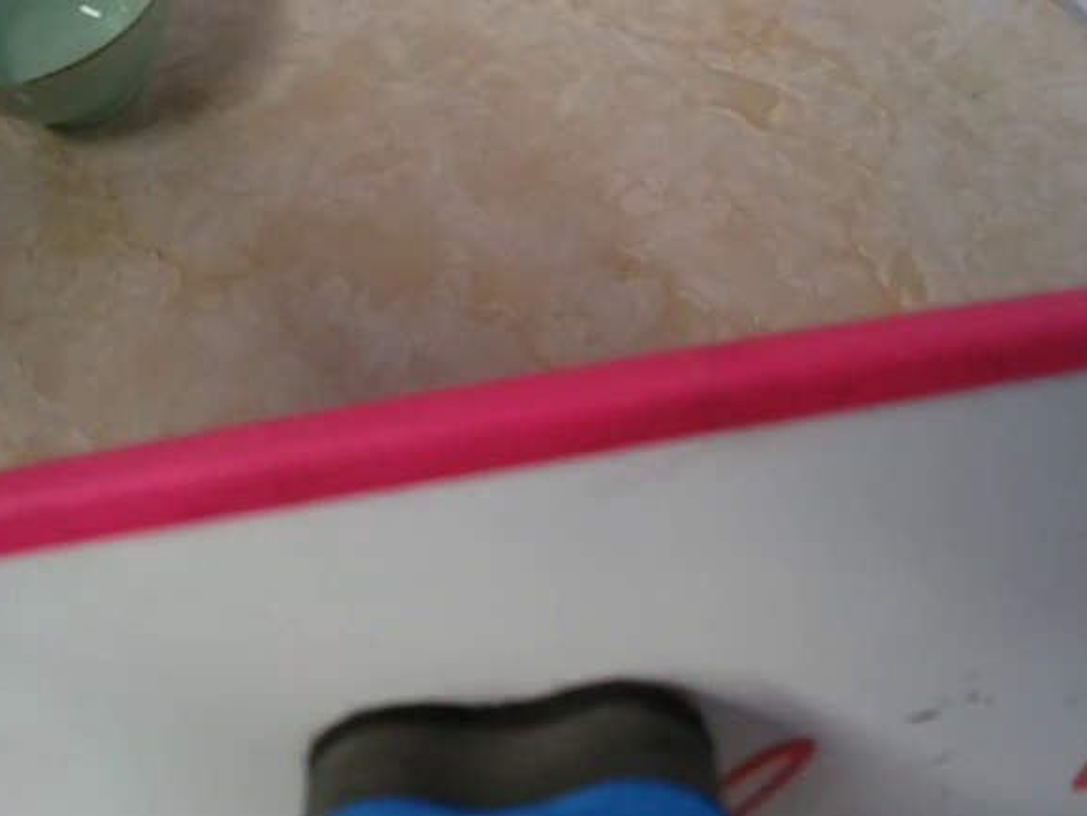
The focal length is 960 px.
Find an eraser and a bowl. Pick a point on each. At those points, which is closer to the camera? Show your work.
Eraser: at (519, 801), depth ≈ 7.2 cm
Bowl: at (40, 55), depth ≈ 41.2 cm
Compare the depths: 7.2 < 41.2
Closer: eraser
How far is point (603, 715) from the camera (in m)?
0.081
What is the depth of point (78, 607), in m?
0.074
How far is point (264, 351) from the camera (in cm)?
36.6
